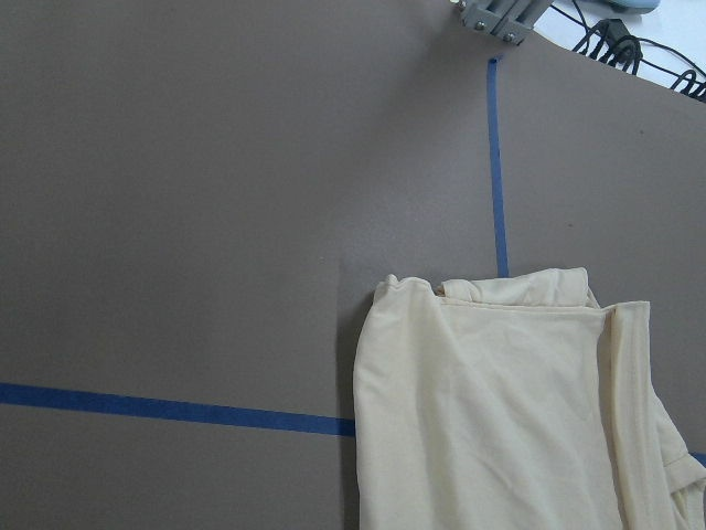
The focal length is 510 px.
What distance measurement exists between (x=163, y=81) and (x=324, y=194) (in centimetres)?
13.4

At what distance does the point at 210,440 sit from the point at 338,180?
19.5 cm

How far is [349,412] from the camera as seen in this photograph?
317 millimetres

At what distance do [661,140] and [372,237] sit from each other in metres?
0.37

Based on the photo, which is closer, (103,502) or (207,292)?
(103,502)

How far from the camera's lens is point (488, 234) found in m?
0.41

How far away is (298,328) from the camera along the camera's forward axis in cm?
32.4

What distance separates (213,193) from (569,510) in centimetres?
30.7

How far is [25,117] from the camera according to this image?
309 millimetres

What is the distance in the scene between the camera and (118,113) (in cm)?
33.2

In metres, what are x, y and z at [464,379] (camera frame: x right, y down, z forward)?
(0.072, 0.072, 0.333)

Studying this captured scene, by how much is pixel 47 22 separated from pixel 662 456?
0.53 meters

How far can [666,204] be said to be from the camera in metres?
0.50

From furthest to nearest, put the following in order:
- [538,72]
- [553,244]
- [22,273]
[538,72]
[553,244]
[22,273]

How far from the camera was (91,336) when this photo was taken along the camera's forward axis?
280 millimetres

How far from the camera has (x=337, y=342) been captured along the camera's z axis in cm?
33.0

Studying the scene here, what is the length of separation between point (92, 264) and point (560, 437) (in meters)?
0.32

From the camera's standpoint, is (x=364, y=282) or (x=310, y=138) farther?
(x=310, y=138)

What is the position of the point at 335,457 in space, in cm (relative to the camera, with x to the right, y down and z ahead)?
(-1.0, 11.2, 30.4)

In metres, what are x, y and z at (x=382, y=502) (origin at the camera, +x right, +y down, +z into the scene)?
(0.017, 0.136, 0.296)

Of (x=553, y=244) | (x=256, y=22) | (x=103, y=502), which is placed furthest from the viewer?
(x=553, y=244)

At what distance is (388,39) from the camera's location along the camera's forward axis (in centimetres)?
44.3

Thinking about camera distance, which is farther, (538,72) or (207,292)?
(538,72)
